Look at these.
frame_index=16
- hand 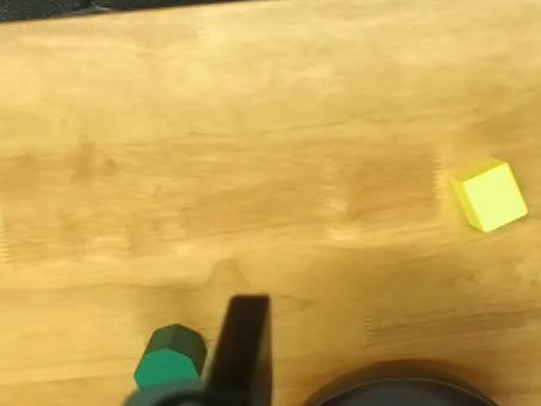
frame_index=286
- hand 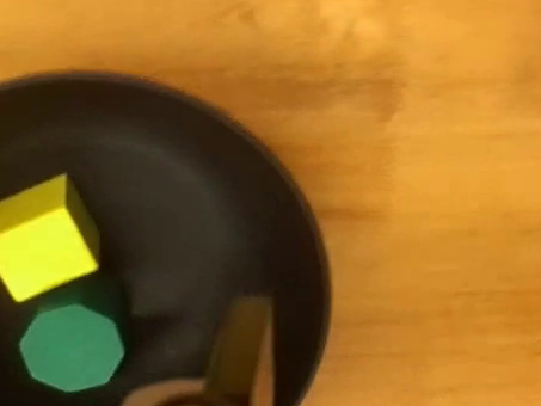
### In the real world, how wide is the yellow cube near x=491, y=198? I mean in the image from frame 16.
3.7 cm

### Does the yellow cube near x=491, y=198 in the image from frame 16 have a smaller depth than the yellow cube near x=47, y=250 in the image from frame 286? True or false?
false

